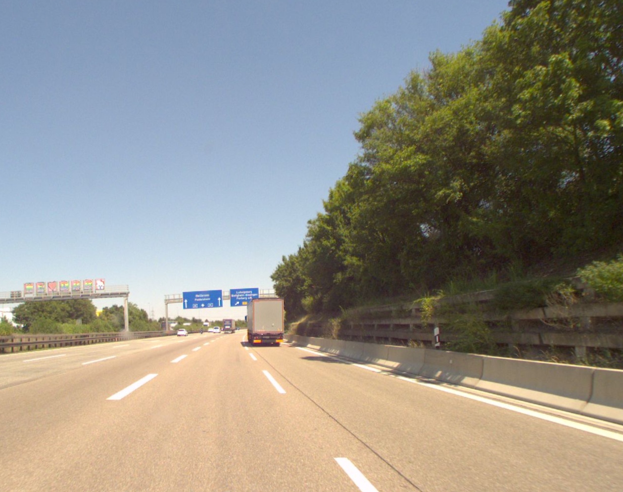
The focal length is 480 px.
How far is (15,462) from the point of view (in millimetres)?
4682

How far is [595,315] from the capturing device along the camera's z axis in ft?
37.3

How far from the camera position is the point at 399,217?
71.1 ft

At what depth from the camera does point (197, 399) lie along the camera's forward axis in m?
9.94

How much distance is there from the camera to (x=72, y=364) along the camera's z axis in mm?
19399

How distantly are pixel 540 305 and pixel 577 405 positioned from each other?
14.1 ft

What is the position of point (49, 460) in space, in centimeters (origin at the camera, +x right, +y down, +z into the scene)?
(-302, 243, 479)

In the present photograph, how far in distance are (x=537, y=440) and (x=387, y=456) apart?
2.37 metres

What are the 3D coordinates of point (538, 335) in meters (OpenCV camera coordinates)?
(5.27, 2.25, 12.93)

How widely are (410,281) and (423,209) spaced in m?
6.22

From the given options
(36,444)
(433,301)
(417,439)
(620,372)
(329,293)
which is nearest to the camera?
(36,444)

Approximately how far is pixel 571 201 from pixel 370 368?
25.9ft

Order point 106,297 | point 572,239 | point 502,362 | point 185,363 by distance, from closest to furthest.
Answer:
point 502,362 → point 572,239 → point 185,363 → point 106,297

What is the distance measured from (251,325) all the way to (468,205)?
25117 millimetres

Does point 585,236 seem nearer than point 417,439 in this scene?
No

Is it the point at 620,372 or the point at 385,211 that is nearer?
the point at 620,372

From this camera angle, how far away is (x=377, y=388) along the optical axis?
12.2 meters

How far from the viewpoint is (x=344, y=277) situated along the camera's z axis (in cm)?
3580

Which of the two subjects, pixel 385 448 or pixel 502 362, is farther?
pixel 502 362

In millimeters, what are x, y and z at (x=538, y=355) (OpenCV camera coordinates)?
(5280, 2716, 12849)

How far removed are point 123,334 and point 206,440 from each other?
2330 inches

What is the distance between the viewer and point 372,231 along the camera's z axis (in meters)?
28.1

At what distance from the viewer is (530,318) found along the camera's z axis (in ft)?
44.4
